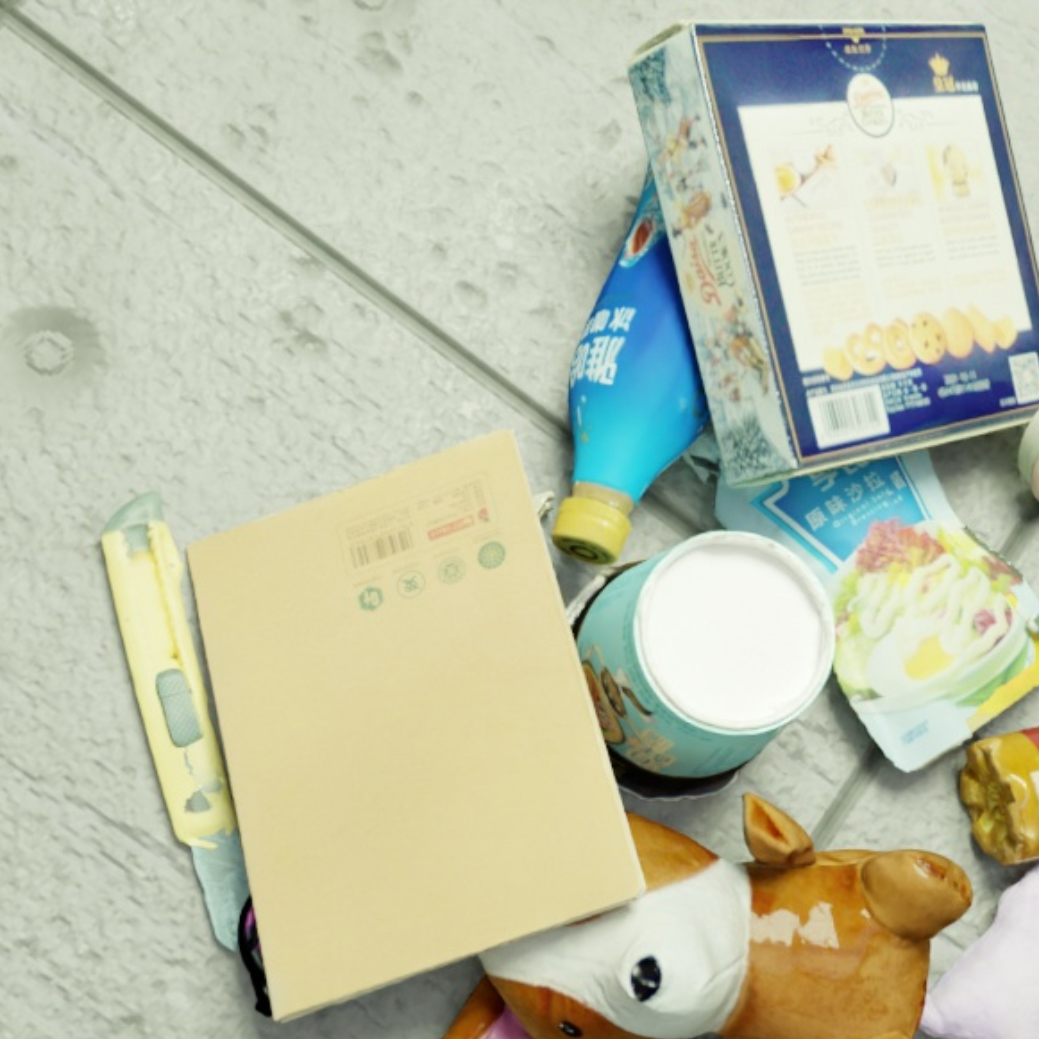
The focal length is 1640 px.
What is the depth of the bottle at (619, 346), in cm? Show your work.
Endpoints: (650, 173), (604, 564)
Real size ≈ 17.1 cm
Size in the image = √((650 − 604)² + (564 − 173)²) = 394 px
Depth = focal length × real size ÷ size in the image = 1640 × 17.1 ÷ 394 = 71.2 cm
